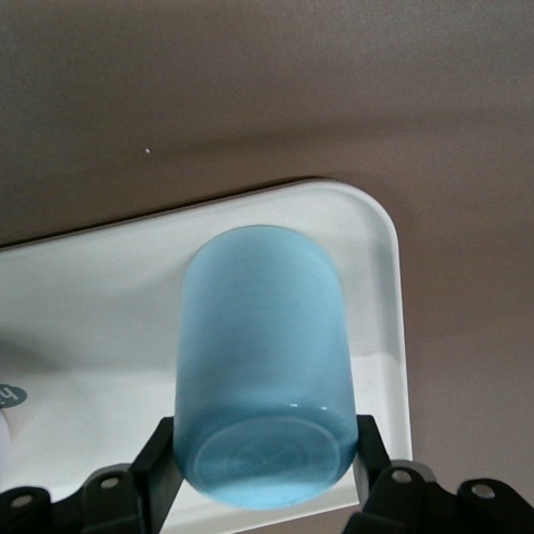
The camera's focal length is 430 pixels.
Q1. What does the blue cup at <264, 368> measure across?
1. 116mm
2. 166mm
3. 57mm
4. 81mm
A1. 3

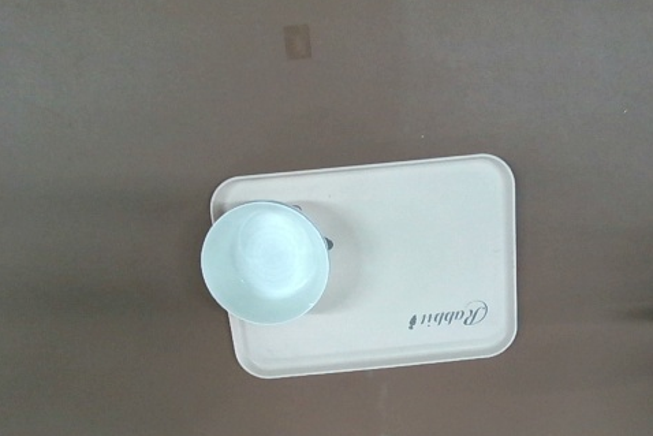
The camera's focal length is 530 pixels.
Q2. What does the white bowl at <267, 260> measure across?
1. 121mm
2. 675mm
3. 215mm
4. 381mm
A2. 1

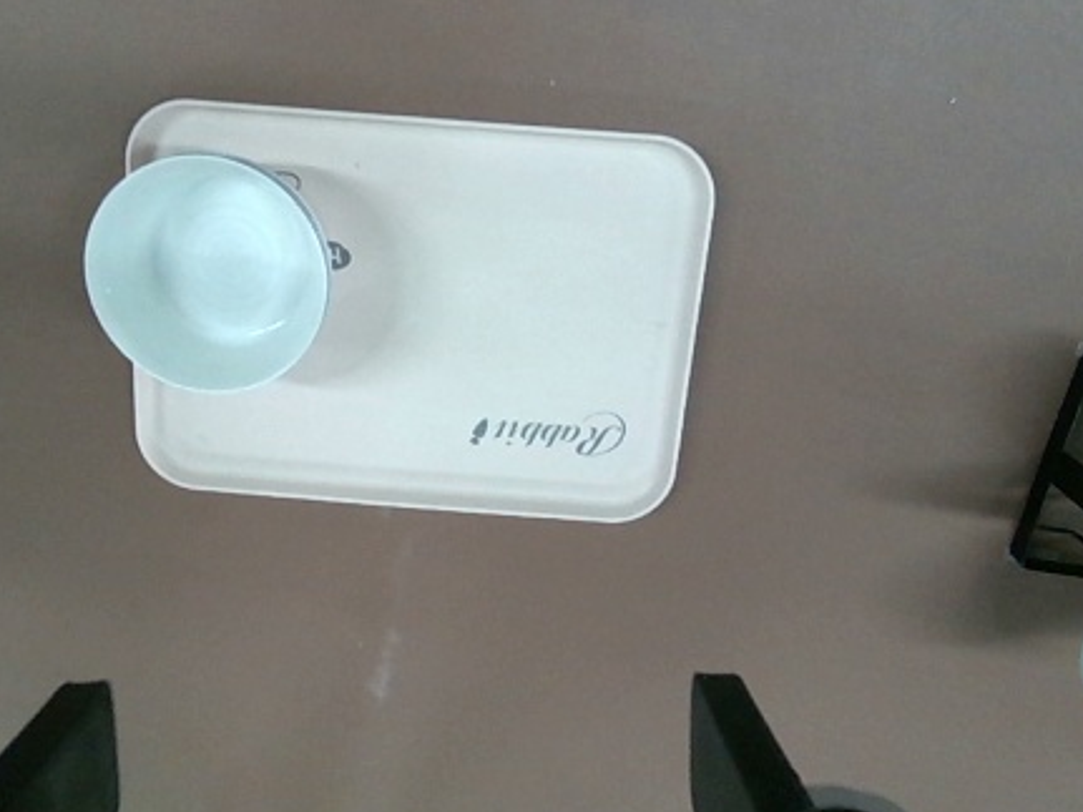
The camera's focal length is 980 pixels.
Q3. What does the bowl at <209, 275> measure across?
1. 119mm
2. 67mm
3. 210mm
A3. 1

